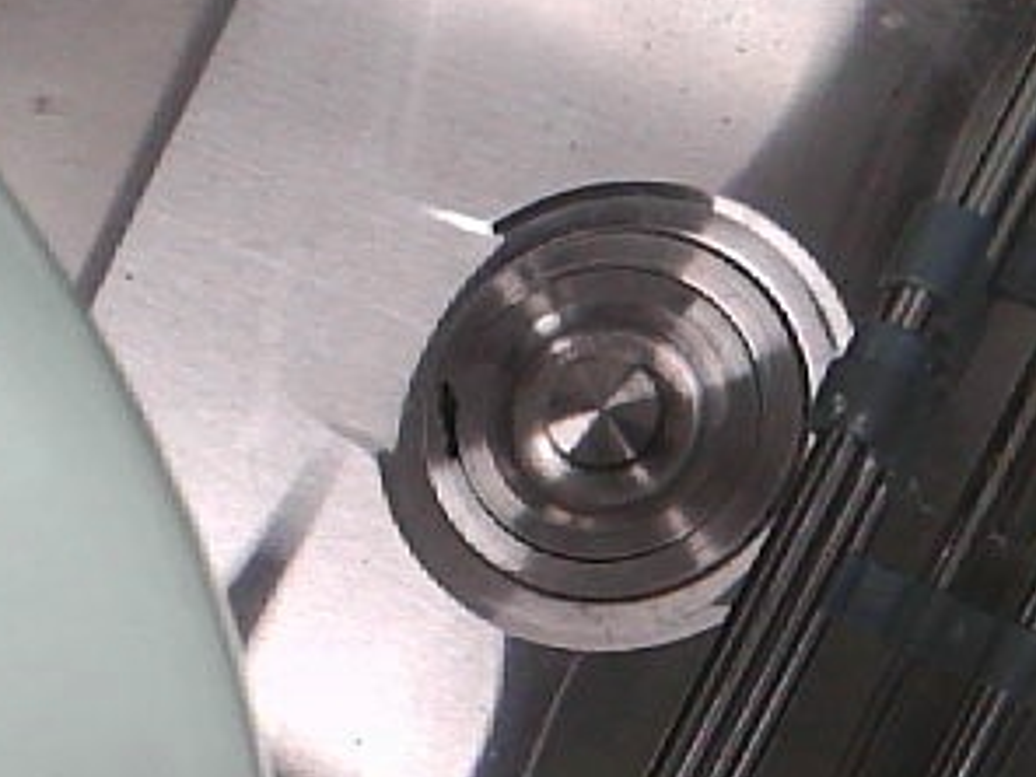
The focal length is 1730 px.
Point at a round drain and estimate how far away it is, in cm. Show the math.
Pixel: (603, 435)
Edges: (503, 629), (711, 196)
Size in pixels = sqrt((711 - 503)**2 + (629 - 196)**2) = 480 px
True size ~ 14.0 cm
Distance from the camera = focal length * true size / size in pixels = 1730 * 14.0 / 480 = 50.5 cm
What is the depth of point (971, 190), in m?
0.305
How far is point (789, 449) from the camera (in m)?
0.493
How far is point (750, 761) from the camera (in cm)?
31.8
